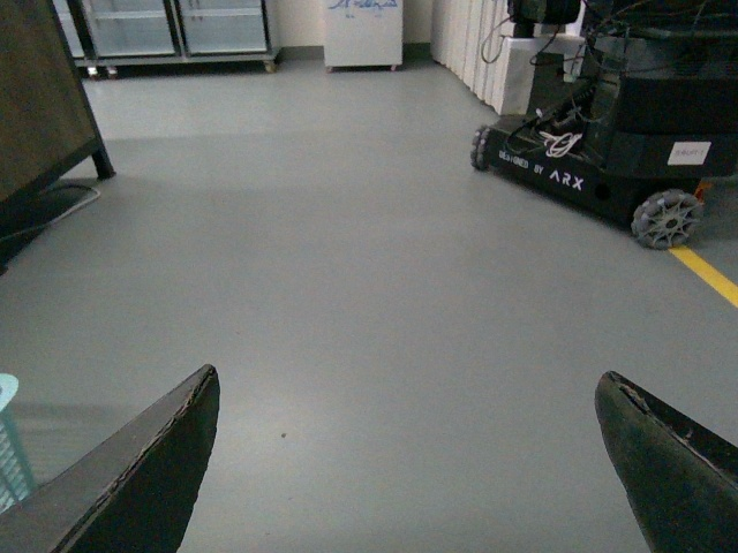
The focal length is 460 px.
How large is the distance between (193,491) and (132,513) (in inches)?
0.77

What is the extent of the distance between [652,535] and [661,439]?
0.02 meters

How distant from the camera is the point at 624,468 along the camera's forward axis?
0.09 metres

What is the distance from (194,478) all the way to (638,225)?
1.32 m

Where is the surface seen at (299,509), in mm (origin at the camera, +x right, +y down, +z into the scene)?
(-98, 319, 638)

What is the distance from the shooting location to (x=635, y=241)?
1270 millimetres

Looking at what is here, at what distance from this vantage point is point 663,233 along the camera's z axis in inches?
45.85

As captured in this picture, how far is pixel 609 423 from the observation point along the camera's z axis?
0.10 meters

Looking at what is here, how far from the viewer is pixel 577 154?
1.29 meters

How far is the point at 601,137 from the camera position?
3.745 ft

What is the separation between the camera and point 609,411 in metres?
0.10

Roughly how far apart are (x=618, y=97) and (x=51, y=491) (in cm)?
123.2

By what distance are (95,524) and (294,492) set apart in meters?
0.66

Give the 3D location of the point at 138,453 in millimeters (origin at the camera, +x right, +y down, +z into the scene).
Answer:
(-36, 27, 72)

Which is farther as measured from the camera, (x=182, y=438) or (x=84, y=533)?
(x=182, y=438)

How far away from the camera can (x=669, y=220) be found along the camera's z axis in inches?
45.14

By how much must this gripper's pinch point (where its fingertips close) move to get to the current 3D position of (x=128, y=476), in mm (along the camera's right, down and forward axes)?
(-44, 7, -32)

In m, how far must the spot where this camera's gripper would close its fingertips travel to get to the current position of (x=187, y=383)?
0.04

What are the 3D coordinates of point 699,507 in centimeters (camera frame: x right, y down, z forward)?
(5.3, 3.6, 7.3)

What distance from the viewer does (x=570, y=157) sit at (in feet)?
4.26
